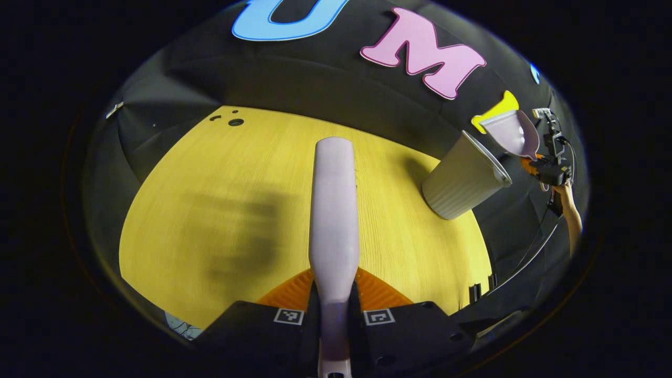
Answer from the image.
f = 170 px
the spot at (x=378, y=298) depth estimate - 0.086 m
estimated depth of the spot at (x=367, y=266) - 0.252 m
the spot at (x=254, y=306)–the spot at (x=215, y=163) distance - 0.319 m
